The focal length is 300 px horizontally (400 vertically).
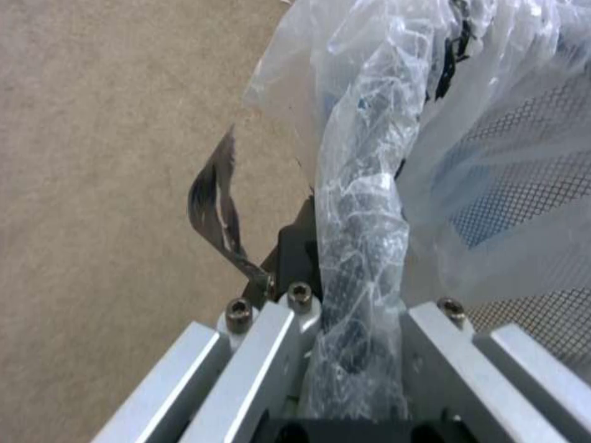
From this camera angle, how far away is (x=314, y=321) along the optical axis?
0.098 m

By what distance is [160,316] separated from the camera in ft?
1.296

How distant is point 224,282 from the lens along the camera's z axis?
435 mm

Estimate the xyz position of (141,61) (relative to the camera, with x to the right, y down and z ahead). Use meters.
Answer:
(-0.258, -0.202, 0.511)

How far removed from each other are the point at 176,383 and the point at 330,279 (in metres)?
0.051

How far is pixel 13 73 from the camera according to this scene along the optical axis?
17.05 inches

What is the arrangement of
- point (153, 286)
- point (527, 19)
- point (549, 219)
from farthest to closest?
point (153, 286), point (549, 219), point (527, 19)

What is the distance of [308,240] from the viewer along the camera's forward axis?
12.4cm

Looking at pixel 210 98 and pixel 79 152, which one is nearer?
pixel 79 152

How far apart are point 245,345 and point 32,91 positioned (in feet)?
1.736

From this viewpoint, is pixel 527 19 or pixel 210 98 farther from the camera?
pixel 210 98

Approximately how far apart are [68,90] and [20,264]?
204 millimetres

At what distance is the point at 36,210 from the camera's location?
38.8cm

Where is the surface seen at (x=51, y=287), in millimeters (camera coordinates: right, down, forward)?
(-297, 60, 368)

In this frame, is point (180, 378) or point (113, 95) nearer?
point (180, 378)

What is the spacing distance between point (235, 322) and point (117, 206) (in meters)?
0.400

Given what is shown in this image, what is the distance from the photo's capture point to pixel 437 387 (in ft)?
0.264

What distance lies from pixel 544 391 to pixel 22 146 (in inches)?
21.56

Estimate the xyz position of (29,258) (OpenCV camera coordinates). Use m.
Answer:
(-0.324, 0.034, 0.370)

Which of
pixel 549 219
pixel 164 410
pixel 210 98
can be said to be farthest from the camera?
pixel 210 98

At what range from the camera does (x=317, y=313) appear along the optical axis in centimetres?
9.9

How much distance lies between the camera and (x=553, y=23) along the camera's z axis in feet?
0.402

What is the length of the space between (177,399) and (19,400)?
15.09 inches
